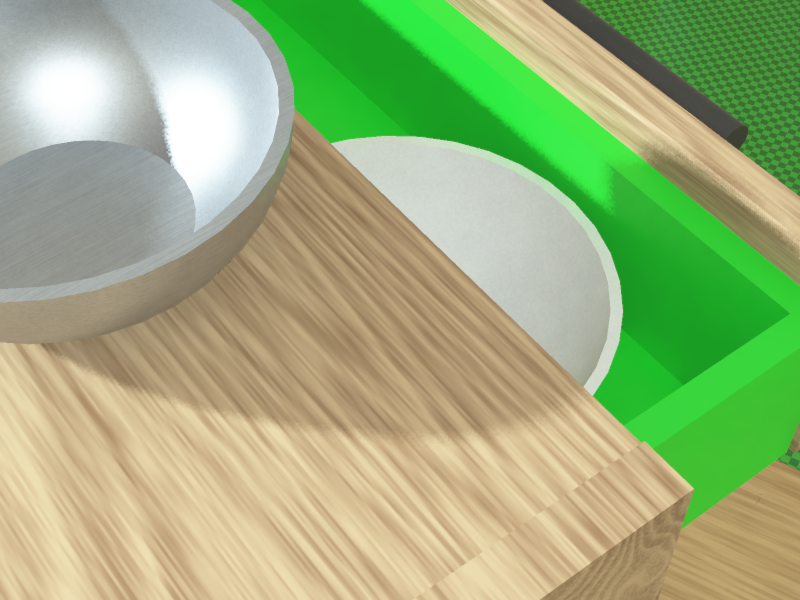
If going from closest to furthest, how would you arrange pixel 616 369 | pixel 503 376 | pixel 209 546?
pixel 209 546 → pixel 503 376 → pixel 616 369

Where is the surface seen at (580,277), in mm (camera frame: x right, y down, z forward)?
(47, -6, 344)

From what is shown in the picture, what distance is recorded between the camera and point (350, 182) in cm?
29.1

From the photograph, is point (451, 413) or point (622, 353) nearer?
point (451, 413)

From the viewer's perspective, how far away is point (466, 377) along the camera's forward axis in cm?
25.7

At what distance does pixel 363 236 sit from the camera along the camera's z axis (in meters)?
0.28

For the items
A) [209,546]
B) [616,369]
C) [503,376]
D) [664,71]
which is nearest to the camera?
[209,546]

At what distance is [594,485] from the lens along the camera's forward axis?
0.24 meters

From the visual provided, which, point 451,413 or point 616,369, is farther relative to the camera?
point 616,369

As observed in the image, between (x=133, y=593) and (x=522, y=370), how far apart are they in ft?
0.28

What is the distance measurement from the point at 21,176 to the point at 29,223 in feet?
0.05

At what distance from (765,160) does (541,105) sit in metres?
1.57

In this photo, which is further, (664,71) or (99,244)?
(664,71)

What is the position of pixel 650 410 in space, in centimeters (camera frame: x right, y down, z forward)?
(5.4, 2.4, 28.5)

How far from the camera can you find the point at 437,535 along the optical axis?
23.5 centimetres

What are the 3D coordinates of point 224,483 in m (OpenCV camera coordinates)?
(-0.032, 0.033, 0.242)

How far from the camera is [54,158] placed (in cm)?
29.0

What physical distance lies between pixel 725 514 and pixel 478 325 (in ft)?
1.30

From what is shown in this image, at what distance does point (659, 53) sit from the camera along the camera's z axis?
198.7 centimetres

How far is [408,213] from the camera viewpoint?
1.215ft

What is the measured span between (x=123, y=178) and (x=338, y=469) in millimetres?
86

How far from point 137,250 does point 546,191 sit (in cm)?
12.3

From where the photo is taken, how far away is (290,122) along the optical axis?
9.93 inches
